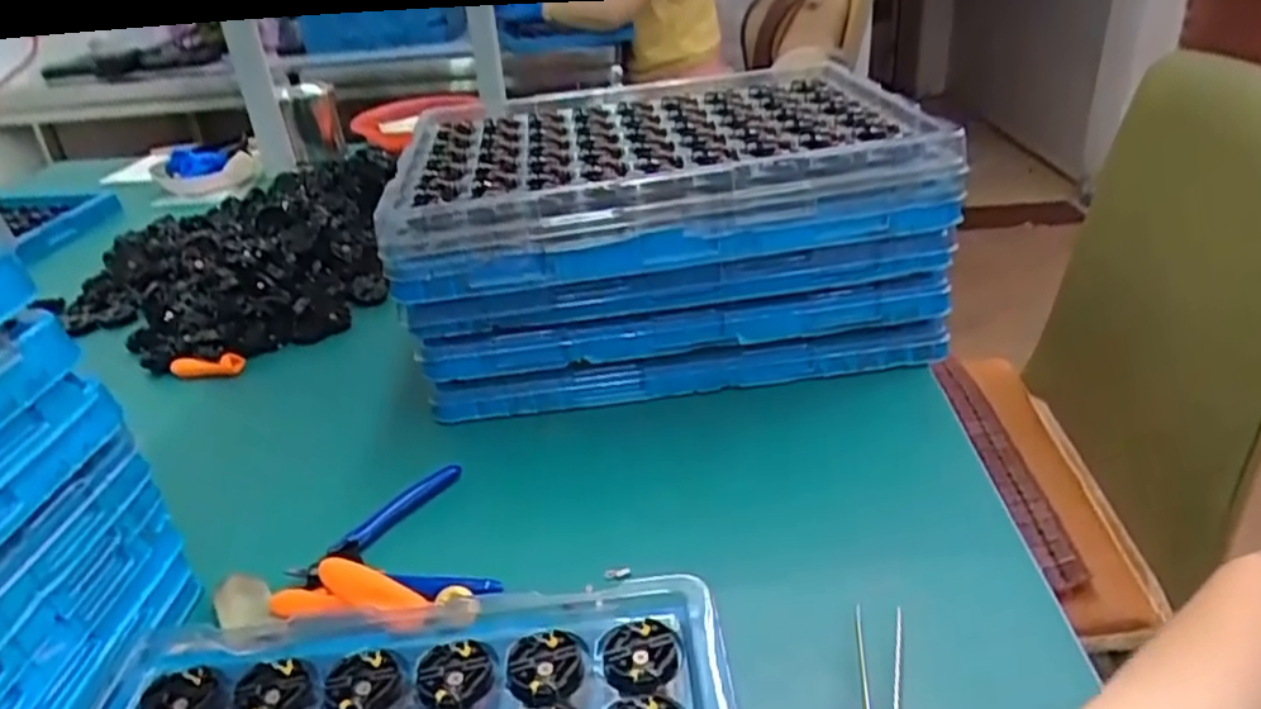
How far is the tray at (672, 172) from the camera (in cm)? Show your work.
Edges: (374, 217), (963, 131)
Real span ≈ 45.3 cm
Span in the image = √((963 - 374)² + (217 - 131)²) = 595 px
Focal length ≈ 810 px
Distance from the camera = focal length · real span / span in the image = 810 · 45.3 / 595 = 61.7 cm
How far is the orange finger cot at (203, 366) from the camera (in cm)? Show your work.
Edges: (169, 368), (246, 363)
Real span ≈ 6.3 cm
Span in the image = √((246 - 169)² + (368 - 363)²) = 77 px
Distance from the camera = focal length · real span / span in the image = 810 · 6.3 / 77 = 66.3 cm
